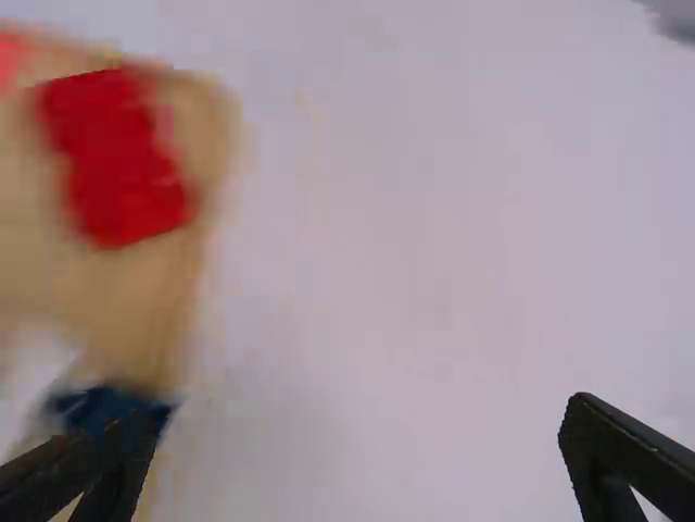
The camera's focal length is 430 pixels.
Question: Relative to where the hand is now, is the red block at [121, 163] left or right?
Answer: left

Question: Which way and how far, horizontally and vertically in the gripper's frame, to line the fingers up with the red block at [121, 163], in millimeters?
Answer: 127 left, 22 up

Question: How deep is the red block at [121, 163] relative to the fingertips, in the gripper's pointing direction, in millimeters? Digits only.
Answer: 157

